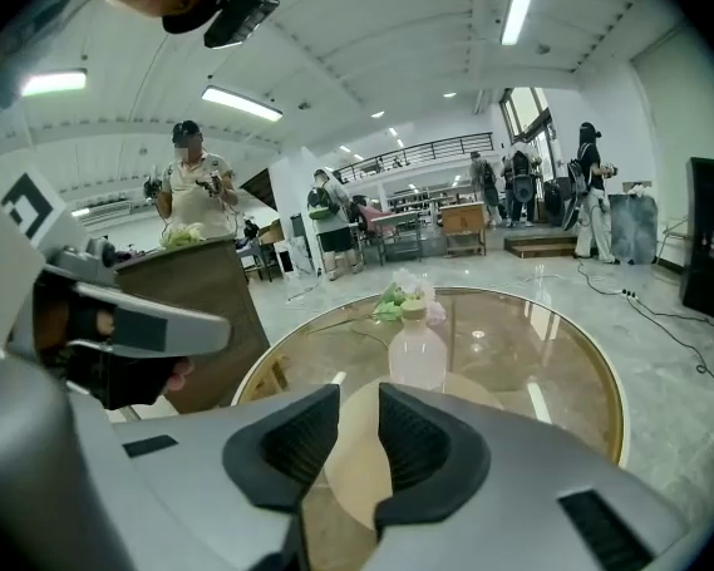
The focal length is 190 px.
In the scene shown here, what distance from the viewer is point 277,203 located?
3.890 meters

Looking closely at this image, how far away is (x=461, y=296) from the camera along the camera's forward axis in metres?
0.470

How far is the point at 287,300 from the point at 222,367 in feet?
5.671

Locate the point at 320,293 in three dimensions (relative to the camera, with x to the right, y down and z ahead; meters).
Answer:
(-0.452, 0.093, 2.311)

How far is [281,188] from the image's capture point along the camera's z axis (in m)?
3.768

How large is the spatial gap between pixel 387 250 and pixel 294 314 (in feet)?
6.510

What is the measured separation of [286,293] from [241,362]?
2.086 meters

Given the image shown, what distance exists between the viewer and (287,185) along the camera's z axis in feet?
12.199

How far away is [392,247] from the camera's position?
3.135 m

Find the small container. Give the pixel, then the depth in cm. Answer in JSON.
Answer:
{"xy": [418, 346], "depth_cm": 22.0}

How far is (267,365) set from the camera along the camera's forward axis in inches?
14.02

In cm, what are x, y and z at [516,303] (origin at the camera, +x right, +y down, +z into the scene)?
(35.9, 3.8, 35.2)

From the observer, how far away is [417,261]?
2791 mm

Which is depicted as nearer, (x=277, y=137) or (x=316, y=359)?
(x=316, y=359)

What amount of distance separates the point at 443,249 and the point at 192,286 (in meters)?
3.120

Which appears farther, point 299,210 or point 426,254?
point 299,210

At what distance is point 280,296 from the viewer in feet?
8.383

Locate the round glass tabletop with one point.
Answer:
[550, 349]

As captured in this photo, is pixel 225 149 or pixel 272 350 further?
pixel 225 149
